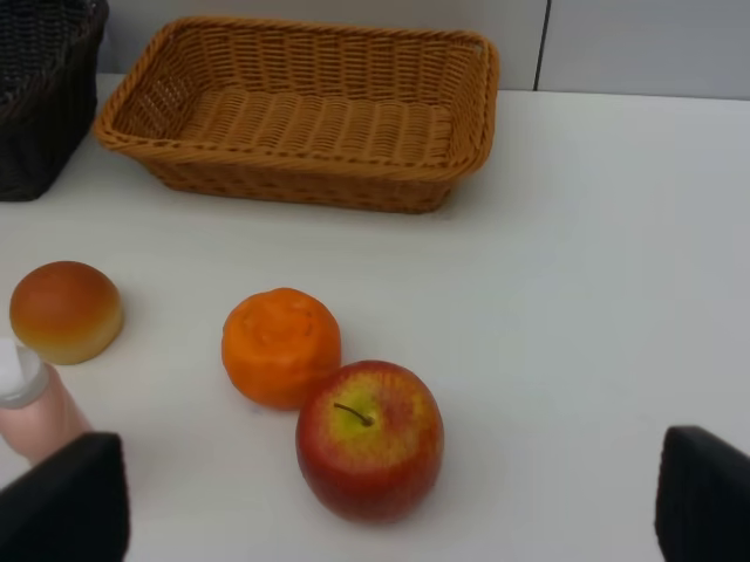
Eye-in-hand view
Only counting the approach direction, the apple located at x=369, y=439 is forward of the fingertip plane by 0.19 meters.
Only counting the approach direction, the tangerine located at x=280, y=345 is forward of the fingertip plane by 0.26 meters.
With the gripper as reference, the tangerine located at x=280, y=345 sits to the left.
